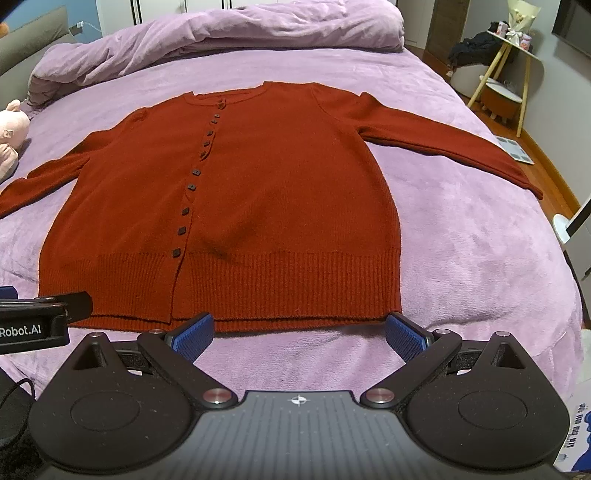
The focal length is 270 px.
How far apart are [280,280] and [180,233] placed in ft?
0.39

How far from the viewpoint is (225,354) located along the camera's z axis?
226 millimetres

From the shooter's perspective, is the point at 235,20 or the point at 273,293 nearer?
the point at 273,293

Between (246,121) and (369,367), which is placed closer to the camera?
(369,367)

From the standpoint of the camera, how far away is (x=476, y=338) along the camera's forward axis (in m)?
0.23

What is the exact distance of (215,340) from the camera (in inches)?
9.16

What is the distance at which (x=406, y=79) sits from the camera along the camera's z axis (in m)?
0.57

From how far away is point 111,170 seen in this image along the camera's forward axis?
1.139 feet

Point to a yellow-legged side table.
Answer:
(525, 92)

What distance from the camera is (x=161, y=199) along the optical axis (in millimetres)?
307

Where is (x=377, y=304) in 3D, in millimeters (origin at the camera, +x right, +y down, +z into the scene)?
(68, 46, 228)

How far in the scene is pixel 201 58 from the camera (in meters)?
0.71

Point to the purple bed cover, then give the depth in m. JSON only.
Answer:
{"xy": [461, 229], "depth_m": 0.278}

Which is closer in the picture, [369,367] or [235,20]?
[369,367]

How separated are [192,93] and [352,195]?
0.45 meters

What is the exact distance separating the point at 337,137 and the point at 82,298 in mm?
376

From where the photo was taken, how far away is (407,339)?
10.4 cm

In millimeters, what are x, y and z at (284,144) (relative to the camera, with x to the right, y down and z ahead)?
(-20, -150, 369)

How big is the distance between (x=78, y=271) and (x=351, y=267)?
31.1 centimetres
